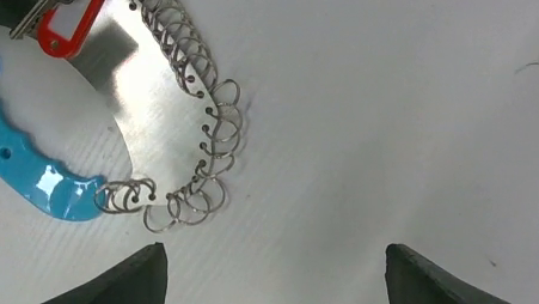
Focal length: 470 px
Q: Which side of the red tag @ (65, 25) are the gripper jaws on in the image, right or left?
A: right
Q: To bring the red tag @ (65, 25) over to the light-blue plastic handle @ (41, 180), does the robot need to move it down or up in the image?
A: down
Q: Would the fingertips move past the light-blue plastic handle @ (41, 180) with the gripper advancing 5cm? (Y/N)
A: N
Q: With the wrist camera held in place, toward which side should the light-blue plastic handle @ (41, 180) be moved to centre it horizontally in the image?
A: right
